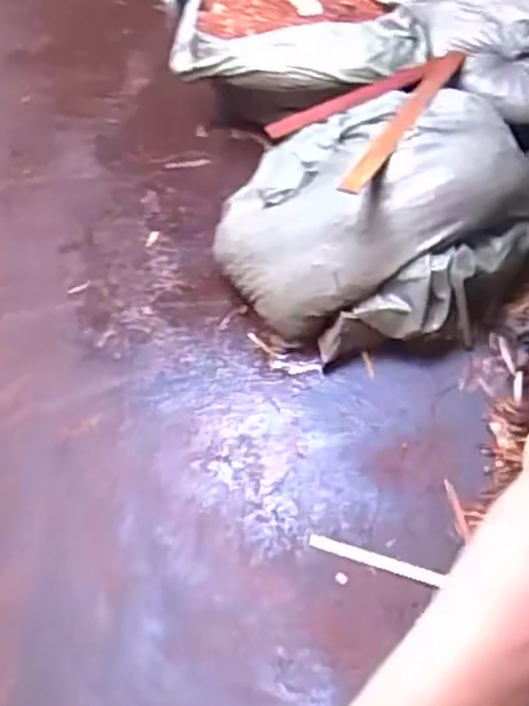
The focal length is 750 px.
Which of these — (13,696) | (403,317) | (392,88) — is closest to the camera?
(13,696)

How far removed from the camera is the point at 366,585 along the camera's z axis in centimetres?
140.5

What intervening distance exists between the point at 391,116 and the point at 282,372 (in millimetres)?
656

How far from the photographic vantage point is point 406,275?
1.555 metres

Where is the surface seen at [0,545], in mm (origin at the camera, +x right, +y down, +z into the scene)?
(-510, 371, 1577)

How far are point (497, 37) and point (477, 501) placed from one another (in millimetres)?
1296

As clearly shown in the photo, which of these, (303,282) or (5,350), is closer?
(303,282)

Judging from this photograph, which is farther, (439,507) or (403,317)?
(403,317)

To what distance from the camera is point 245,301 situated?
1.752 meters

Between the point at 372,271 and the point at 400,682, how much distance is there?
1.213 metres

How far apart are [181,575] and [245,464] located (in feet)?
0.785

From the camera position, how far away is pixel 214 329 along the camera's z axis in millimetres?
1787

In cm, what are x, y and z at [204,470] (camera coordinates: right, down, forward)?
(-11.9, 23.5, 158.7)

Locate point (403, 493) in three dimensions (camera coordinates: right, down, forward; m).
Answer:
(0.272, 0.270, 1.466)

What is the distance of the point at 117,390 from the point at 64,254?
1.448ft

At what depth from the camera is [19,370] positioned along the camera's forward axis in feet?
6.039

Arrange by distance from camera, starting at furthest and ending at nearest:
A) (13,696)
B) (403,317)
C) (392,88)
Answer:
(392,88) > (403,317) > (13,696)

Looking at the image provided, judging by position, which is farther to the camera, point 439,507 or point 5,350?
point 5,350

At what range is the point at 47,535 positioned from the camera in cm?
158.1

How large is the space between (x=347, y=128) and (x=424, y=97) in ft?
0.772

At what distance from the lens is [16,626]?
1.451 metres

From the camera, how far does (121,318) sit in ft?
6.191

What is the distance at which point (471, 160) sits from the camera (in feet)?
5.050
